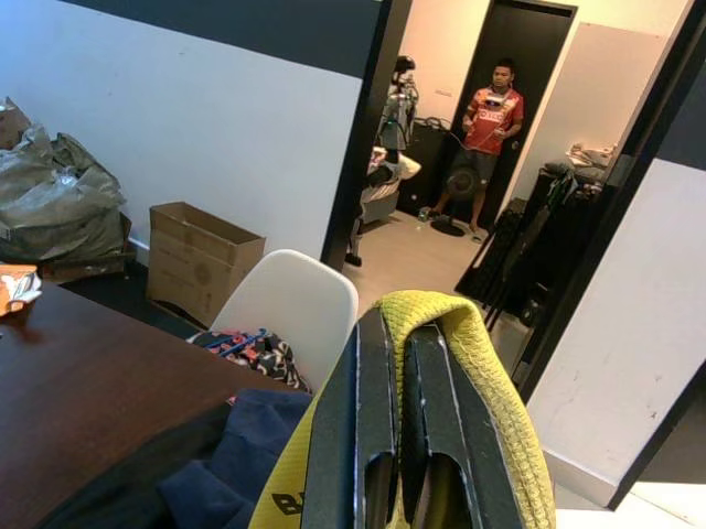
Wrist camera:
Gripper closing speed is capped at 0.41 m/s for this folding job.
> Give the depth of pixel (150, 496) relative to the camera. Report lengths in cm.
34.6 cm from the camera.
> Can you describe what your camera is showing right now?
Your gripper is holding up a yellow cloth near a dark table with clothes on it, and a person in a red shirt stands in the room beyond a doorway.
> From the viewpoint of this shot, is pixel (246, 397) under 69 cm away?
yes
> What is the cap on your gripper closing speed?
0.41 m/s
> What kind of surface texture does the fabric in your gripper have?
It has a bumpy, woven texture like a fine mesh.
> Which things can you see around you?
I can see a yellow cloth, a dark table, dark clothing, a white chair, a cardboard box, plastic bags, a doorway and a person.
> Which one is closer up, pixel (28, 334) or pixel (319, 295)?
Pixel (28, 334) is closer to the camera.
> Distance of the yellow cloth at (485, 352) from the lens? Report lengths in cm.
Somewhere near 10.4 cm.
